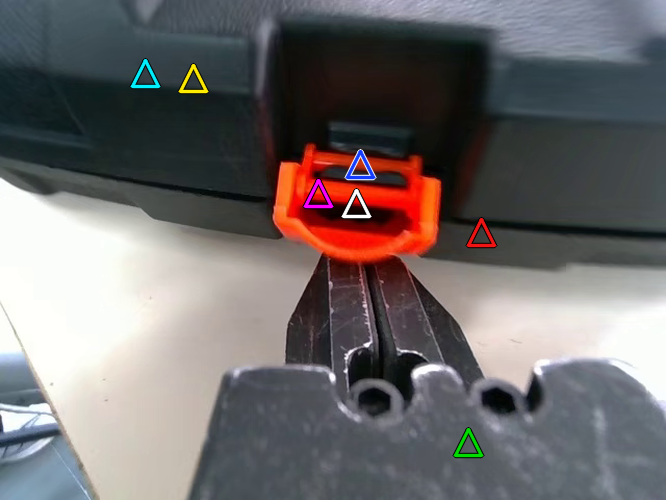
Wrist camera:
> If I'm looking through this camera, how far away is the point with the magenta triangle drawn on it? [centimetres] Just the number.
7.2
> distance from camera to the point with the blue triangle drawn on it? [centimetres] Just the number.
7.5
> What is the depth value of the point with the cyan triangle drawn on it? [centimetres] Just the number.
6.5
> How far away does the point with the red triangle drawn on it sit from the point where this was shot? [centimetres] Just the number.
8.5
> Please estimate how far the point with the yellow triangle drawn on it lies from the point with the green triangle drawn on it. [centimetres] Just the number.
6.3
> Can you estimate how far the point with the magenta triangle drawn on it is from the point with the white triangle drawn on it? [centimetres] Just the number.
0.7
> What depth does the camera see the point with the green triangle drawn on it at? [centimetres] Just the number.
4.4
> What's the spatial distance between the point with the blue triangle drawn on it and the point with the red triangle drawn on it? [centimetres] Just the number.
3.0
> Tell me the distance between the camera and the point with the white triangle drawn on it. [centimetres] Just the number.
7.4
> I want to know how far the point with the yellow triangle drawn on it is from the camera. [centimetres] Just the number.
6.4
